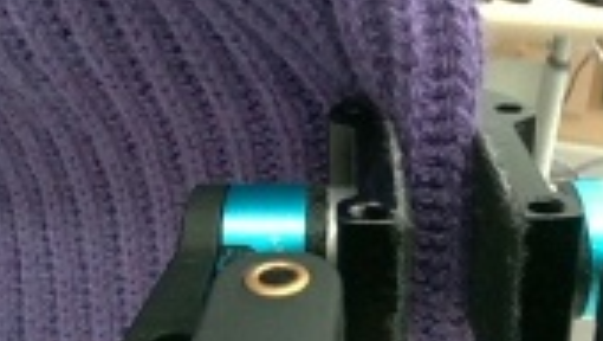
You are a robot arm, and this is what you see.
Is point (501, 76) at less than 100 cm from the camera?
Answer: no
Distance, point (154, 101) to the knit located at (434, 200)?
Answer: Just about 4.2 cm.
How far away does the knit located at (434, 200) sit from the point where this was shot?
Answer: About 9.6 cm from the camera.
